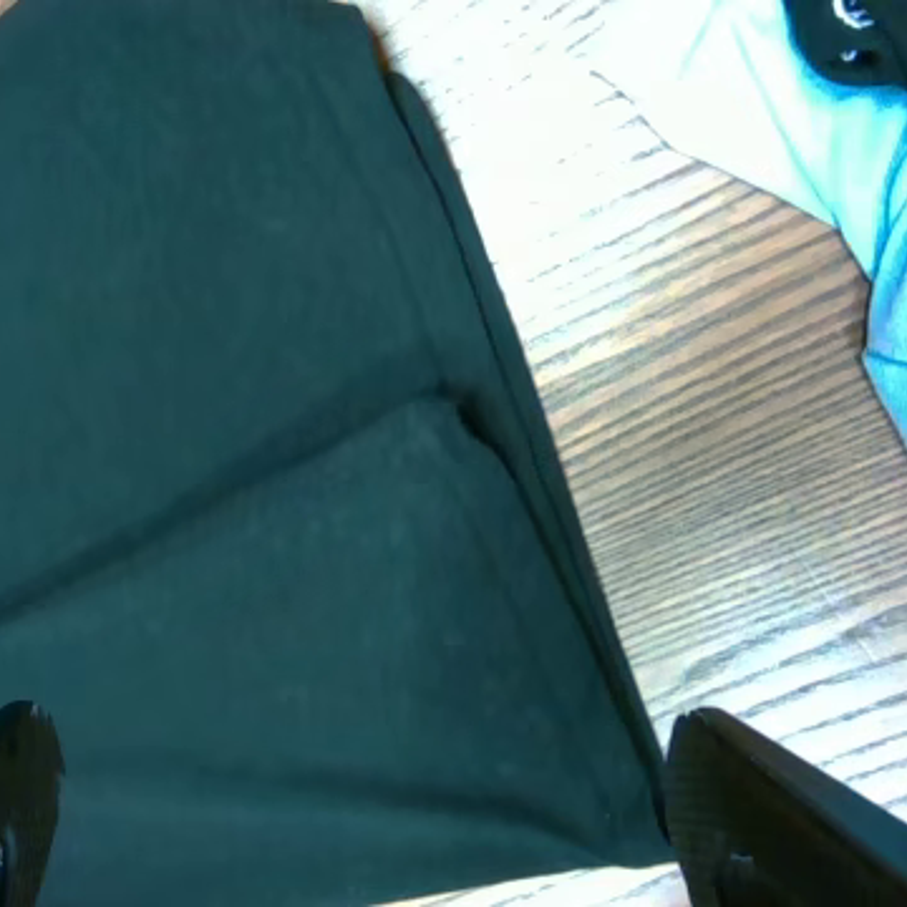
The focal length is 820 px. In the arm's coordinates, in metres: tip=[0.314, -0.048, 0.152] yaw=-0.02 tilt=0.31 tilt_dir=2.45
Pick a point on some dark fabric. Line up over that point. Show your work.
Dark fabric: at (112, 273)
Where the gripper would land: (492, 445)
Offset right in the picture ≈ -0.126 m
Offset up in the picture ≈ 0.049 m
Picture right, in the arm's axes = (cos(yaw), sin(yaw)) = (cos(-0.02), sin(-0.02)) = (1.000, -0.020)
Picture up, in the arm's axes = (-sin(yaw), cos(yaw)) = (0.020, 1.000)
Move = offset right * picture right + offset up * picture up = -0.126 * (1.000, -0.020) + 0.049 * (0.020, 1.000) = (-0.125, 0.052) m
New position = tip + move = (0.314, -0.048) + (-0.125, 0.052) = (0.189, 0.004) m
Length of the move = sqrt((-0.125)^2 + 0.052^2) = 0.135 m
Already lined up (within 0.02 m)? 0.135 >= 0.02, so no
